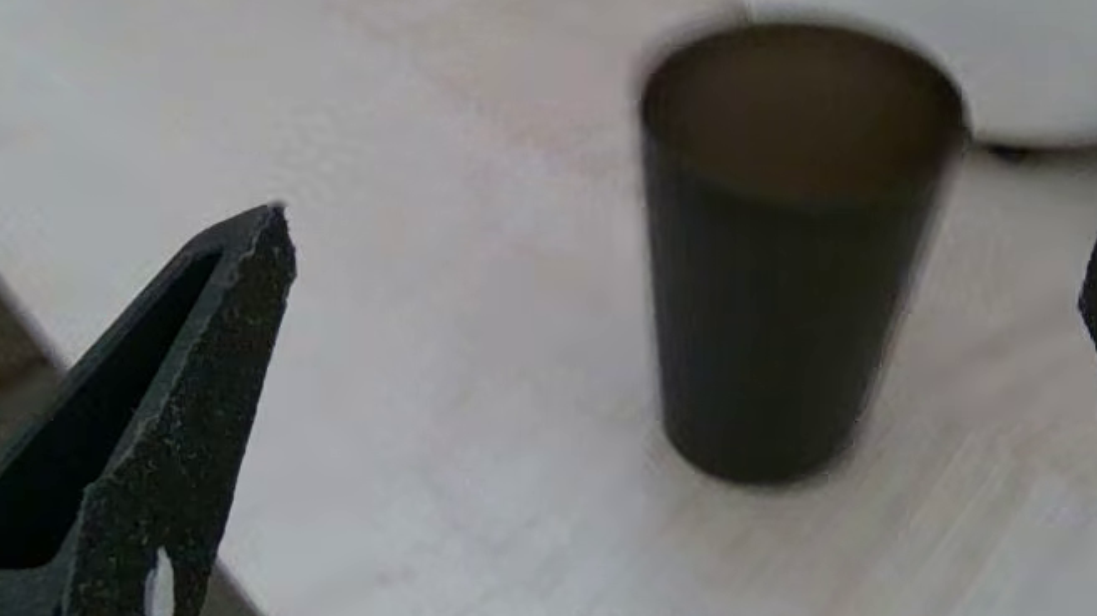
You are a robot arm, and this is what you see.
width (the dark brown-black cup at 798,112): 6.9 cm
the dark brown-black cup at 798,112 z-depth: 29.2 cm
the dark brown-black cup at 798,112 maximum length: 13.6 cm
